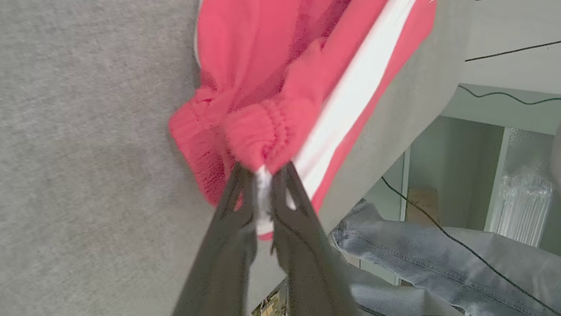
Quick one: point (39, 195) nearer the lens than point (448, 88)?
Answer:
yes
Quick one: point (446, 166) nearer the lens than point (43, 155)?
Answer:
no
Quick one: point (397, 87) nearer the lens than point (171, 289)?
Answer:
no
